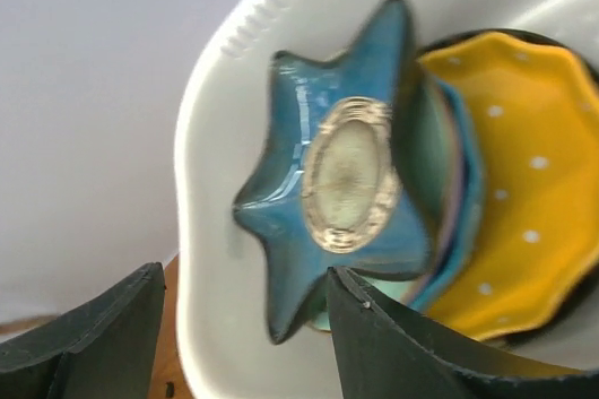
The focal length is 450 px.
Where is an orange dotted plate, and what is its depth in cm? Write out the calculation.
Pixel: (529, 95)
Endpoints: (508, 35), (517, 332)
Size in the image = √((517 − 508)² + (332 − 35)²) = 297 px
Physical size ≈ 16.9 cm
Depth = focal length × physical size / size in the image = 450 × 16.9 / 297 = 25.6 cm
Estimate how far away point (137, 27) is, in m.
0.355
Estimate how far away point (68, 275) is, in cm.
70.6
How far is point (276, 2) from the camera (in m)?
0.304
